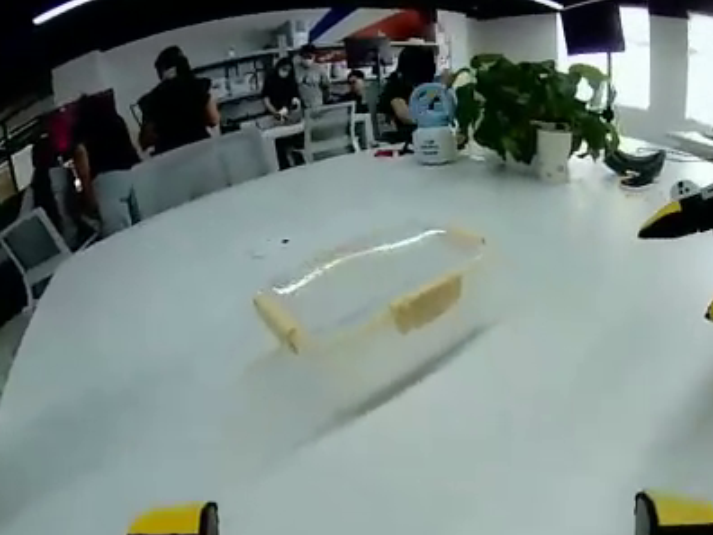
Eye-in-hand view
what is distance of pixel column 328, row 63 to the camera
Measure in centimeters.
422.3 centimeters
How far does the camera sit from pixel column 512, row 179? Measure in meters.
0.753 meters
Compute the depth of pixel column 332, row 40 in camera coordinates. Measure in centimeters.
470.9 centimeters
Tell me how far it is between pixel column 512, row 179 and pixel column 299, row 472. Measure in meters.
0.725 meters
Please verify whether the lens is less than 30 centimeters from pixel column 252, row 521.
Yes
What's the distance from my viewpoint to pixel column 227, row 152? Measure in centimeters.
111.7 centimeters
